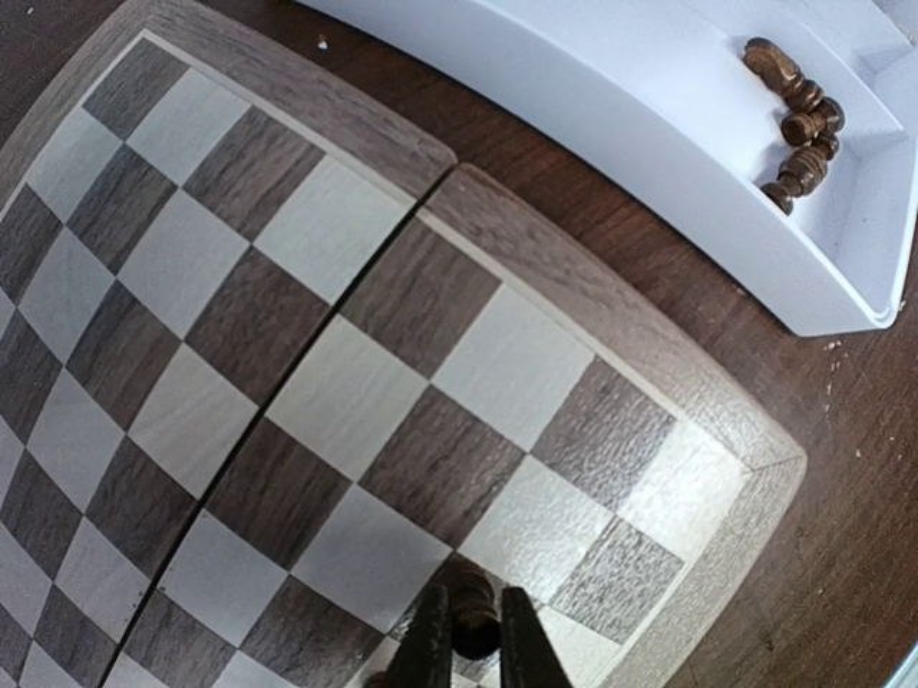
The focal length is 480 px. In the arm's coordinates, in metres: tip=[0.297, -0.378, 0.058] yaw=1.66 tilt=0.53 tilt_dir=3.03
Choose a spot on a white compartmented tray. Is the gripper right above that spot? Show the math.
White compartmented tray: pixel (654, 63)
Spot straight below the gripper: (476, 608)
Offset right in the picture ≈ 0.072 m
Offset up in the picture ≈ 0.170 m
Picture right, in the arm's axes = (cos(yaw), sin(yaw)) = (cos(1.66), sin(1.66)) = (-0.089, 0.996)
Picture up, in the arm's axes = (-sin(yaw), cos(yaw)) = (-0.996, -0.089)
Move = offset right * picture right + offset up * picture up = 0.072 * (-0.089, 0.996) + 0.170 * (-0.996, -0.089) = (-0.176, 0.057) m
New position = tip + move = (0.297, -0.378) + (-0.176, 0.057) = (0.121, -0.321) m
Length of the move = sqrt((-0.176)^2 + 0.057^2) = 0.185 m
Lined up (within 0.02 m)? 0.185 >= 0.02, so no
